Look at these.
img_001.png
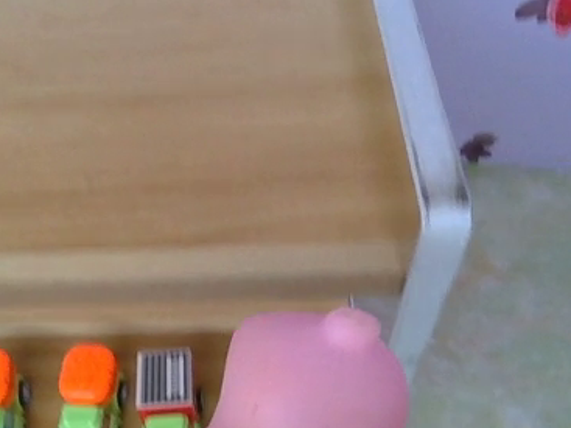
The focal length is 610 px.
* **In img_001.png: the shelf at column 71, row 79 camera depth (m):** 0.21
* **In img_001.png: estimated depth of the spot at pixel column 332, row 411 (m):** 0.07
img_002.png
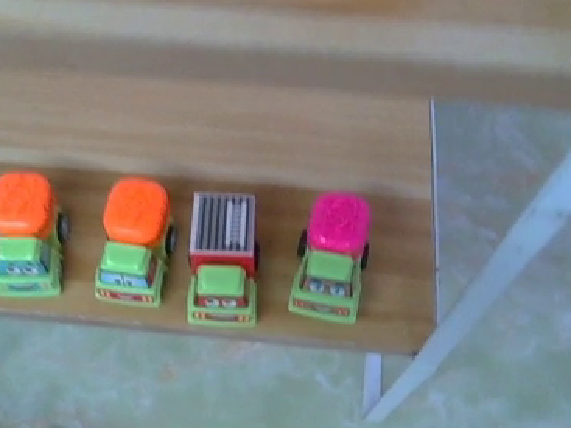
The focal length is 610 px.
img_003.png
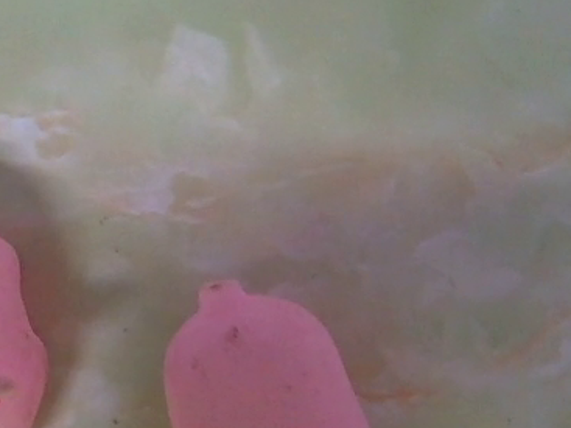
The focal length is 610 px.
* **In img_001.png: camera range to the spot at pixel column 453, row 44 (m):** 0.55
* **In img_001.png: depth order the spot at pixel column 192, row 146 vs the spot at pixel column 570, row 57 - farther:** spot at pixel column 570, row 57
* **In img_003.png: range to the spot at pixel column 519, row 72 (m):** 0.12
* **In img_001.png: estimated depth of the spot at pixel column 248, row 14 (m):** 0.23
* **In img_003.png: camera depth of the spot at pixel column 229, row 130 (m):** 0.12
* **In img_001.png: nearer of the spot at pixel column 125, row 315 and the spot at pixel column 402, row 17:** spot at pixel column 402, row 17
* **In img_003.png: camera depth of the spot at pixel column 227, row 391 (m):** 0.09
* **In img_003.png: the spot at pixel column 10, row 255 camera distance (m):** 0.10
